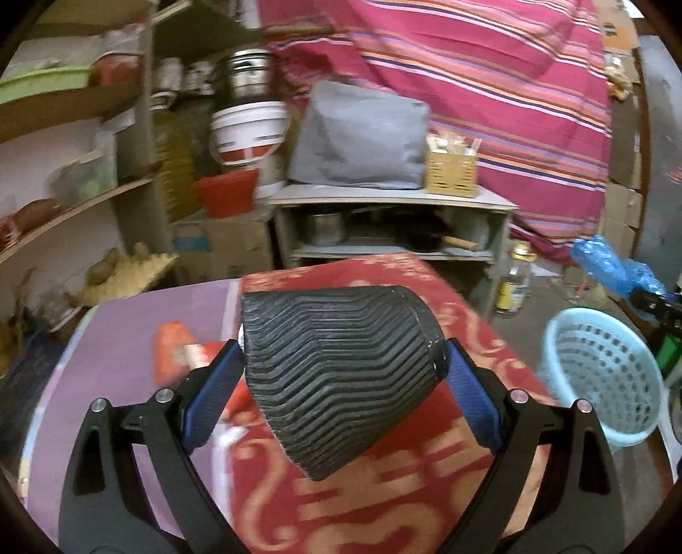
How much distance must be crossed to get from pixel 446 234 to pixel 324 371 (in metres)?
0.789

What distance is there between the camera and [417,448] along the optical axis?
0.606 ft

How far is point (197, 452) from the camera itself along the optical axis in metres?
0.178

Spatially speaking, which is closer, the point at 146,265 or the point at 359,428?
the point at 359,428

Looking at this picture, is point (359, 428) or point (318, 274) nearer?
point (359, 428)

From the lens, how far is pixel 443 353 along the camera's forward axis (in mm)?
102

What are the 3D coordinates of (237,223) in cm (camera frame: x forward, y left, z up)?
(67.9, 28.4, 13.1)

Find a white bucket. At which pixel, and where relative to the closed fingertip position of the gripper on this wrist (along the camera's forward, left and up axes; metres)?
(249, 132), offset (0.677, 0.324, 0.529)

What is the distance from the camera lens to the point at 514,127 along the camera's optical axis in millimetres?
833

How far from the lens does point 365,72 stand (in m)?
0.846

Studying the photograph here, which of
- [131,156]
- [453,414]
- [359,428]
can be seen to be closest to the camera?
[359,428]

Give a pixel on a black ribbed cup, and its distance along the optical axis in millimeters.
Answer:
(341, 375), 88 millimeters

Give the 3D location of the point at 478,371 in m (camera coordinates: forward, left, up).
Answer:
(0.079, -0.049, -0.036)

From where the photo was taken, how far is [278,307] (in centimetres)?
10.1

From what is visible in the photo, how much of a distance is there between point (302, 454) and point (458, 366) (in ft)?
0.222

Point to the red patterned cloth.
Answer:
[384,512]

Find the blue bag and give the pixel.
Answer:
[605,264]

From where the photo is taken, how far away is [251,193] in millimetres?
771

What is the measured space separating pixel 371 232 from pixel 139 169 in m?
0.854

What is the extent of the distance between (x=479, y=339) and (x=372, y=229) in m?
0.762

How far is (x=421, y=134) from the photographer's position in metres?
0.704
